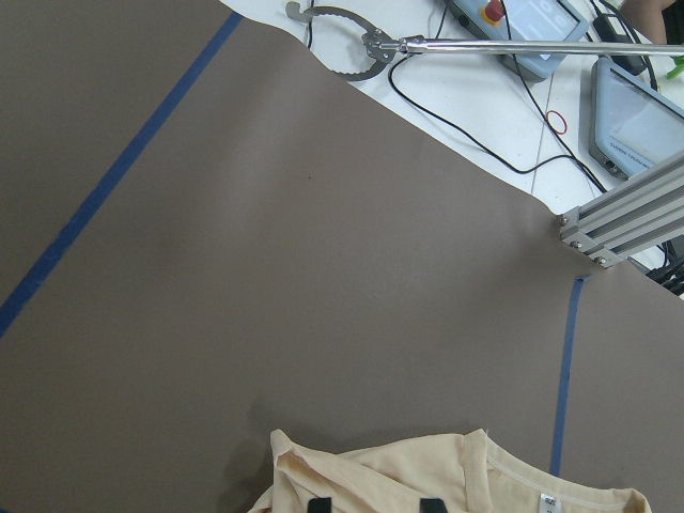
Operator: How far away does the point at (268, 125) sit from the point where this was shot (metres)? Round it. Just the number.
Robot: 0.41
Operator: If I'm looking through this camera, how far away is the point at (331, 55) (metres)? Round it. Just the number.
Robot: 0.61
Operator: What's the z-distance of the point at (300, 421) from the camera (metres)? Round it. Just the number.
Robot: 0.33
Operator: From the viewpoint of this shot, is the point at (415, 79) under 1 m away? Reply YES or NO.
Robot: YES
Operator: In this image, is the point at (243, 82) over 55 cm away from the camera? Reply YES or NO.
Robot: NO
